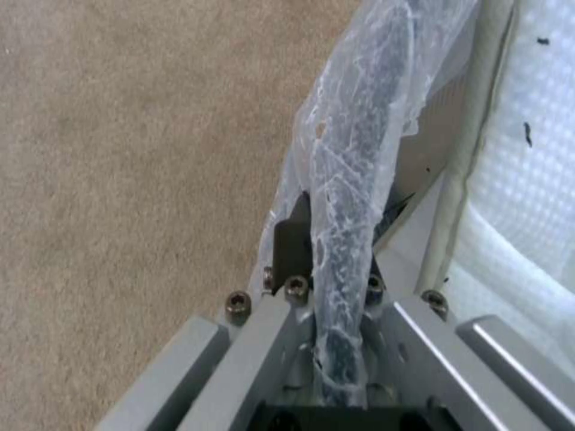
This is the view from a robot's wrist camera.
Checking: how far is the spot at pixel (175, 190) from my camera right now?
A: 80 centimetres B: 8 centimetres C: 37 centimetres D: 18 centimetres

C

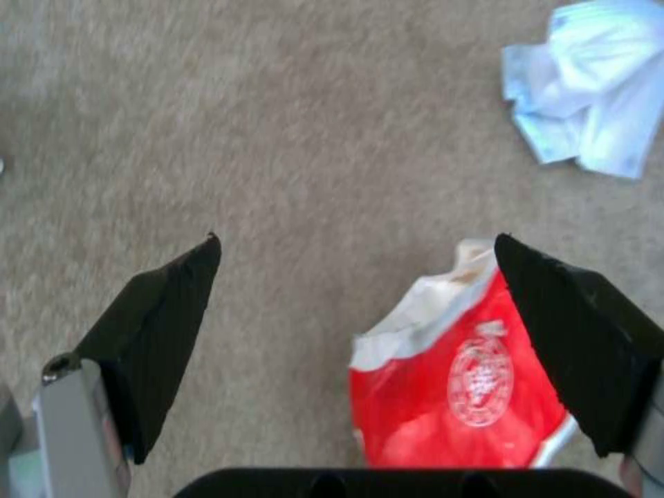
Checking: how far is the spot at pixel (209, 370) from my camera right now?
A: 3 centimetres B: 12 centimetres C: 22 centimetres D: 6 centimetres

C

